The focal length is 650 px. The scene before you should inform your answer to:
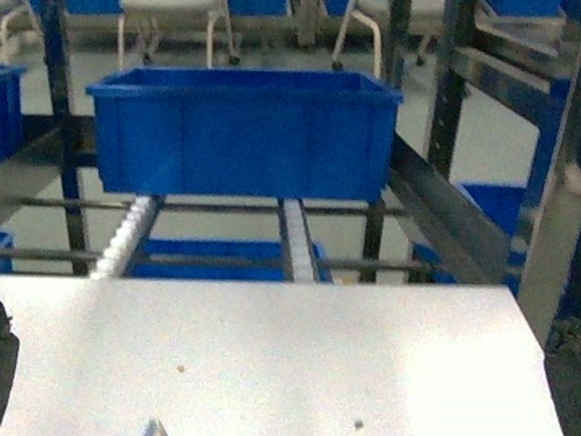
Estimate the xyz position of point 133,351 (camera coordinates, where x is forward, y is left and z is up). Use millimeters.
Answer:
(492, 120, -102)

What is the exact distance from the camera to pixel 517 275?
1.952ft

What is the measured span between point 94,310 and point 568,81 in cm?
41.5

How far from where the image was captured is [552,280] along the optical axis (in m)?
0.582

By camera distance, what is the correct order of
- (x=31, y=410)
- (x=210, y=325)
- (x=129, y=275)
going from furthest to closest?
1. (x=129, y=275)
2. (x=210, y=325)
3. (x=31, y=410)

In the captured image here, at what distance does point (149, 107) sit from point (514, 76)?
1.650ft

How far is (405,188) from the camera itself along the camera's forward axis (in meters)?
1.046

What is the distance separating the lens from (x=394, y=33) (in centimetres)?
114.3

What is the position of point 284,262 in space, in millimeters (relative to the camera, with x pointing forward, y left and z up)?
(830, 8, -56)

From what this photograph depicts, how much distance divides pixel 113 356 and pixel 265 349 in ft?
0.378

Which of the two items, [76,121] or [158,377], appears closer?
[158,377]

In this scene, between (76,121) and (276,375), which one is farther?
(76,121)

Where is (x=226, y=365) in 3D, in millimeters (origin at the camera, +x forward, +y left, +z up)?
(484, 47, -109)

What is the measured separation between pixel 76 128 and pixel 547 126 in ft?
3.164

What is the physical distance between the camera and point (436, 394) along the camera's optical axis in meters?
0.473

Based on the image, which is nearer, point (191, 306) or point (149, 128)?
point (191, 306)

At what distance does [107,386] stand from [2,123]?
2.791 feet

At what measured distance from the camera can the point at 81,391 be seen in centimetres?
45.3

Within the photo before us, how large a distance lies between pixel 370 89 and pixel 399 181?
6.59 inches

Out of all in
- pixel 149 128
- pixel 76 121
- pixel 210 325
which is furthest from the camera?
pixel 76 121

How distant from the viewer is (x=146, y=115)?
942 mm

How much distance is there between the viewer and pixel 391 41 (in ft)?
3.771

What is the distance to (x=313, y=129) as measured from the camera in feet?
3.134
